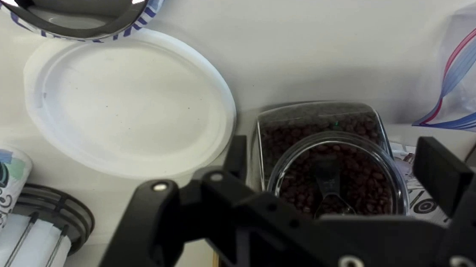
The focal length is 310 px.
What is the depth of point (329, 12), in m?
0.323
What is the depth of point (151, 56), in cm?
33.2
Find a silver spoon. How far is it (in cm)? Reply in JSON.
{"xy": [329, 185], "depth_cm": 29.9}
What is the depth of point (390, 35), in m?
0.346
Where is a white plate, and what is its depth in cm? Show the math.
Pixel: (132, 101)
Edges: (32, 121), (231, 93)
Size in the image = √((231 − 32)² + (121 − 93)²) = 201 px
True size ≈ 22.2 cm
Distance from the camera = focal length × true size / size in the image = 310 × 22.2 / 201 = 34.2 cm
